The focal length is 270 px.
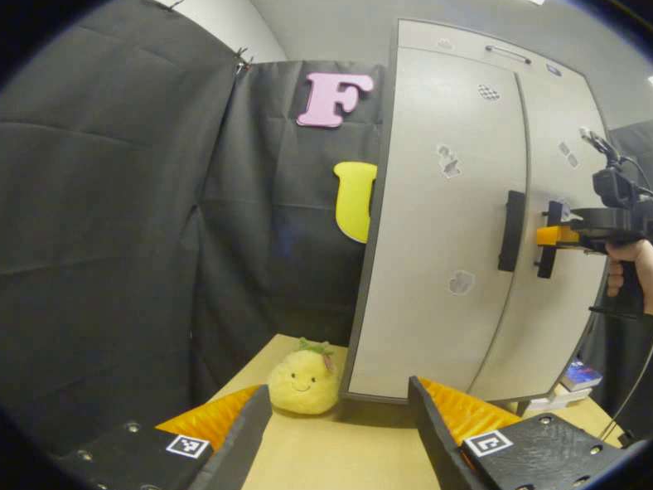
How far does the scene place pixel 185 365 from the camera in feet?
2.81

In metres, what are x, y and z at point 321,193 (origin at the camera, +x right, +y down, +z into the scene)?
(-0.021, -0.222, 0.991)

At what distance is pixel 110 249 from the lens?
0.58 m

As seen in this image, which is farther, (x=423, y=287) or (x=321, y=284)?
(x=321, y=284)

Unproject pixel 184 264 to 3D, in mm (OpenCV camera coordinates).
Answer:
(-537, 77, 896)

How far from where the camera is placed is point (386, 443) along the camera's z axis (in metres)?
0.45

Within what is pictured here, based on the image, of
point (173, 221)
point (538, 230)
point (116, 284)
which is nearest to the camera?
point (538, 230)

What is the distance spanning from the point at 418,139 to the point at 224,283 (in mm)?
908

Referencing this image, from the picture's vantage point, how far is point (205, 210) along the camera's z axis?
98.8cm

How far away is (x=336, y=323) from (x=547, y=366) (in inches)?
30.85

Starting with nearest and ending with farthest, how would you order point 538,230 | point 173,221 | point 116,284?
point 538,230 < point 116,284 < point 173,221

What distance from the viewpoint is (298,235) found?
1000 mm

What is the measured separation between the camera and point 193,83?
0.77m

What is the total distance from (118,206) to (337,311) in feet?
2.91

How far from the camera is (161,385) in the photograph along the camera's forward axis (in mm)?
712

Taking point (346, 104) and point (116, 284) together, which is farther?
point (346, 104)

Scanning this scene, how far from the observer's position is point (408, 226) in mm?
436

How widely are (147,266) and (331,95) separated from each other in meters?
1.07

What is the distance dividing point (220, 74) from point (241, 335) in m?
1.32

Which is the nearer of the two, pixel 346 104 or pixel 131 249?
pixel 131 249

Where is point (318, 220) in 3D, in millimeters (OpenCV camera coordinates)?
(-30, -103, 991)

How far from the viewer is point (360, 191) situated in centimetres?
96.4

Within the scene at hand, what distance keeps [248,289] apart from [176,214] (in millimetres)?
442
